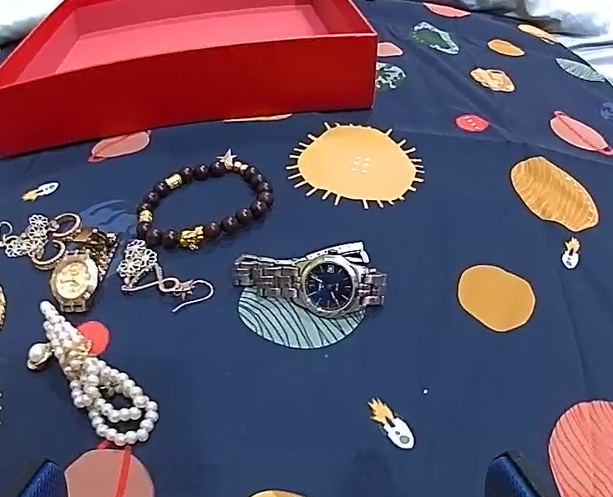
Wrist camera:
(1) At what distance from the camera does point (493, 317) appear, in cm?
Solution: 19.7cm
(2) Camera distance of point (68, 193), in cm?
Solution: 25.8cm
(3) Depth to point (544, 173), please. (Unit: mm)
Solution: 268mm
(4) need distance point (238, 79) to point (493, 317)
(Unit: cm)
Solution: 18.8cm
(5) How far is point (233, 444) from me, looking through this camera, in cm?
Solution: 15.9cm
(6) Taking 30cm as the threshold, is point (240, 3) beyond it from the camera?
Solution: Yes
